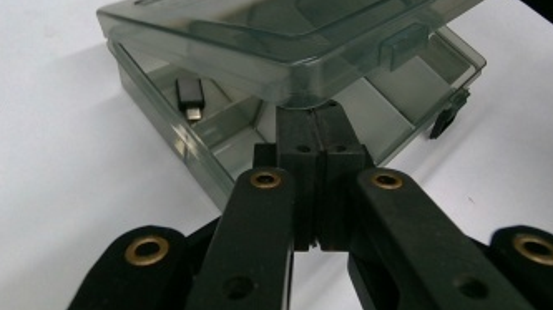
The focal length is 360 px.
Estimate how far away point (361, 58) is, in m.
0.093
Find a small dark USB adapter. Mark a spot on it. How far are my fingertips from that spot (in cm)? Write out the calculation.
Where the fingertips would meet: at (315, 146), depth ≈ 11.2 cm
Small dark USB adapter: at (188, 85), depth ≈ 20.4 cm
Ahead = object depth - fingertip depth = 20.4 - 11.2 = 9.2 cm
Right of the fingertips ≈ -6.3 cm
Down from the fingertips ≈ -2.9 cm
Straight-line distance = √(ahead² + right² + down²) = √(9.2² + (-6.3)² + (-2.9)²) = 11.5 cm
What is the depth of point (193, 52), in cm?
11.4
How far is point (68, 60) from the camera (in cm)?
20.1
